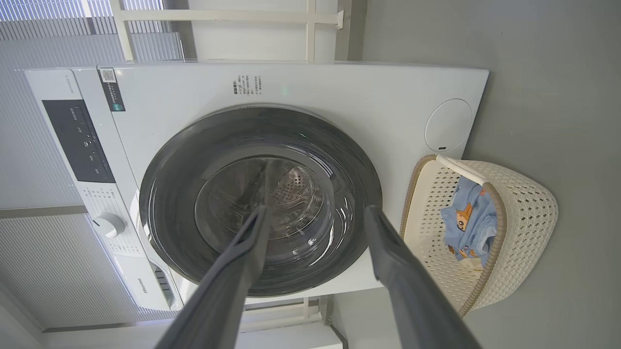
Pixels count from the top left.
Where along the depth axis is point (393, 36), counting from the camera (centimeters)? 80.9
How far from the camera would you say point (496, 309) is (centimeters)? 46.7
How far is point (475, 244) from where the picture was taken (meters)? 0.403
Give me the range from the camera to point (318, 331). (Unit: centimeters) 163.6
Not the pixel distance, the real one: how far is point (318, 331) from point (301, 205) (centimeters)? 147.7
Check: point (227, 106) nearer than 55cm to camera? yes
